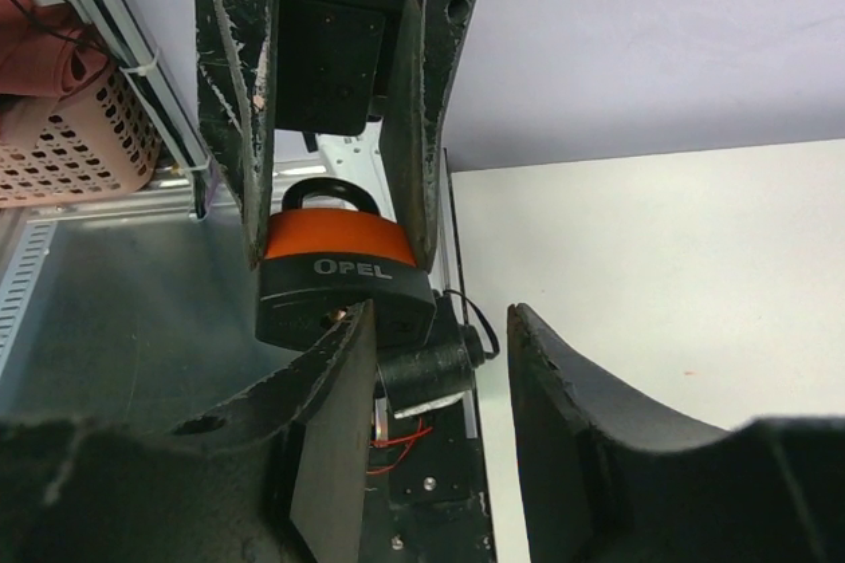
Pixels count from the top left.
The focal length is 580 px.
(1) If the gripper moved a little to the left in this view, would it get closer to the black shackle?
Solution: yes
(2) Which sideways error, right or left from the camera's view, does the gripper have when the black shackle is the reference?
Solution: right
